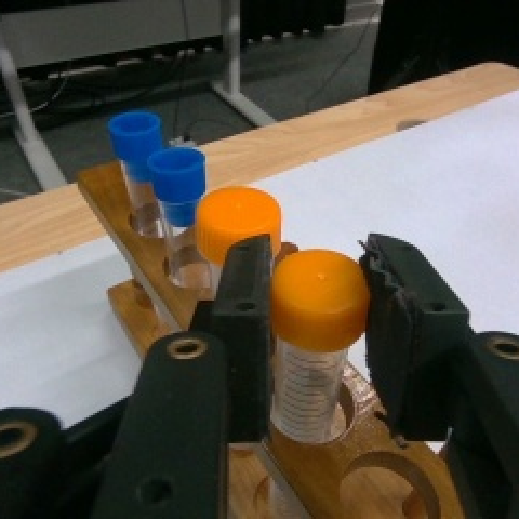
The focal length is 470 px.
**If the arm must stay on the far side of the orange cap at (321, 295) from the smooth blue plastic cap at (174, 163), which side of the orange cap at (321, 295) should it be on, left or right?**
right

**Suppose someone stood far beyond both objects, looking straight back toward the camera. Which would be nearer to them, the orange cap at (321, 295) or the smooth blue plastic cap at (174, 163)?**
the smooth blue plastic cap

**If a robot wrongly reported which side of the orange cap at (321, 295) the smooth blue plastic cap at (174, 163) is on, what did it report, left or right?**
right

